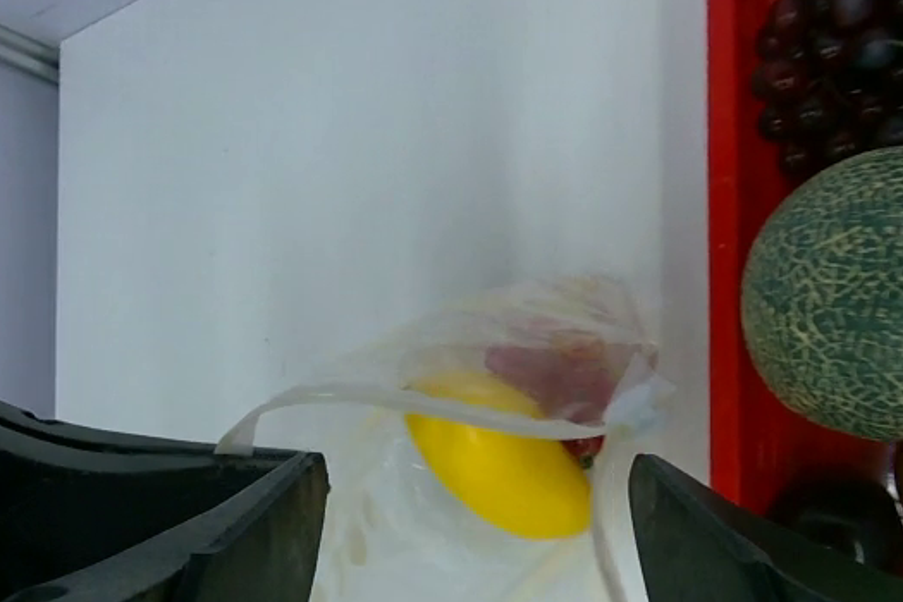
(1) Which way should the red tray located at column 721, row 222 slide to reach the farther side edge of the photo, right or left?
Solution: left
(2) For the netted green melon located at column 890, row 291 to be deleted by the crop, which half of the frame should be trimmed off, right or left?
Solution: right
